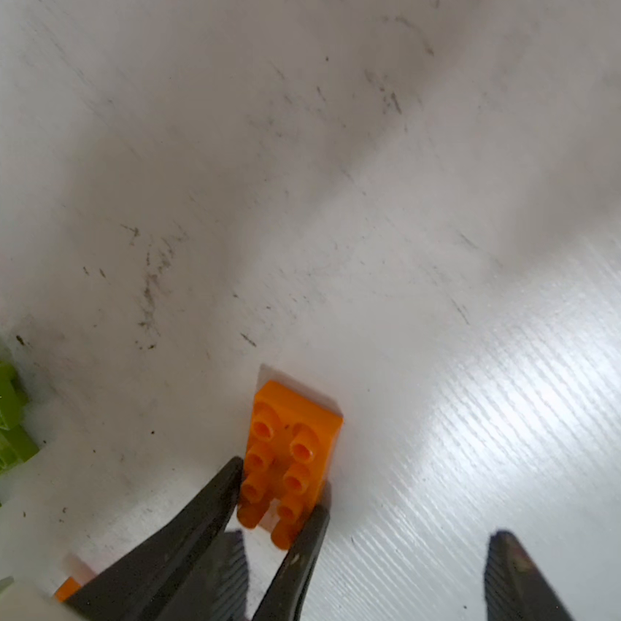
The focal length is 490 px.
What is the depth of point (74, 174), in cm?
18.0
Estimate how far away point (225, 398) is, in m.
0.20
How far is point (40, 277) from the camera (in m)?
0.21
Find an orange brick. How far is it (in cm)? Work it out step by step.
Position in the image: (291, 439)
Endpoints: (246, 455), (324, 479)
Size in the image = sqrt((324 - 246)^2 + (479 - 455)^2) = 82 px
Actual size: about 3.2 cm
Distance from the camera = focal length * actual size / size in the image = 490 * 3.2 / 82 = 19.1 cm
